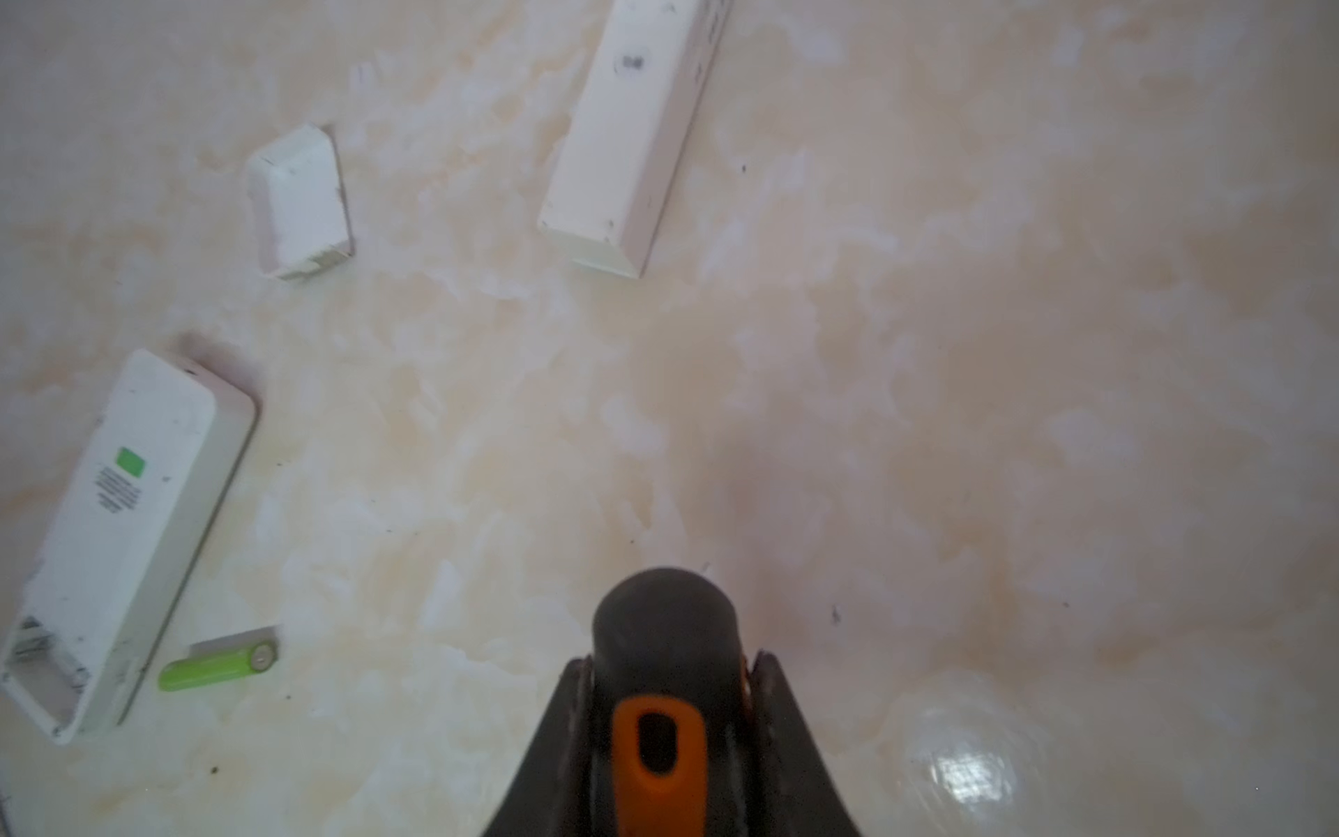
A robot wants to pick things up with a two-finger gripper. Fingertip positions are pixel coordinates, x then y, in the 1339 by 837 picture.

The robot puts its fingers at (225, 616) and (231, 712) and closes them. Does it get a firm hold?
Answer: Yes

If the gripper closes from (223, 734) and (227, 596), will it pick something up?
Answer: Yes

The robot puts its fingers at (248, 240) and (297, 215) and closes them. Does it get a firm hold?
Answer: Yes

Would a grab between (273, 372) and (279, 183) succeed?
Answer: No

